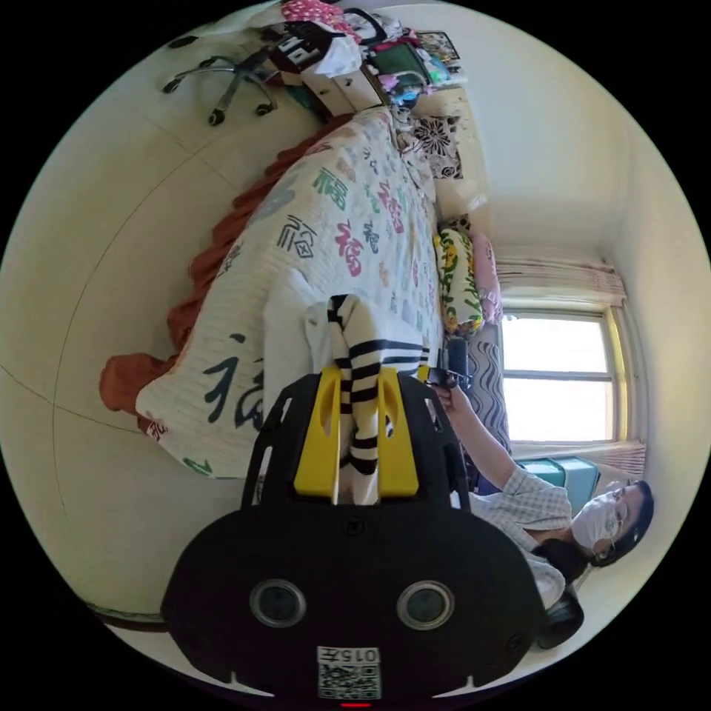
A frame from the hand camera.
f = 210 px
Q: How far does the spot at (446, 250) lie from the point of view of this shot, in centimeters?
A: 148.4
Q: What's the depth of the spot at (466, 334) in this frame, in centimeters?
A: 178.0
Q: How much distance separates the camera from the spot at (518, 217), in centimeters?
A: 149.2
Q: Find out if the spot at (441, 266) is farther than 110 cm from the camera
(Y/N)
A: Y
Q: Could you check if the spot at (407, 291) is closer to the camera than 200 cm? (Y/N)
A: Y
